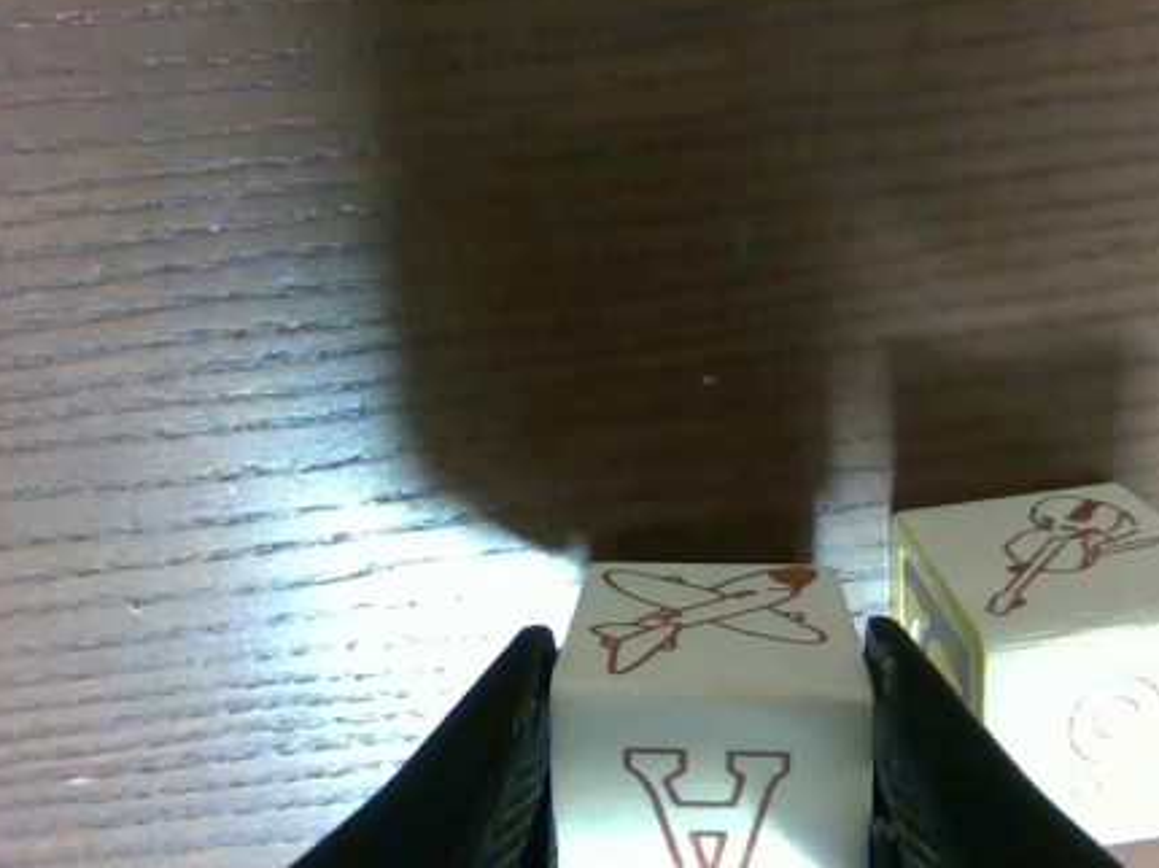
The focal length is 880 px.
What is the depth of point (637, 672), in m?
0.083
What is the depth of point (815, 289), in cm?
10.4
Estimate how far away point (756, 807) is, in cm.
8.2
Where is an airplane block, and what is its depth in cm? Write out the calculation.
Position in the image: (712, 683)
Opposite edges: (553, 715), (871, 715)
Apparent size = 871 - 553 = 318 px
True size ≈ 2.9 cm
Depth = focal length · true size / apparent size = 880 · 2.9 / 318 = 8.0 cm
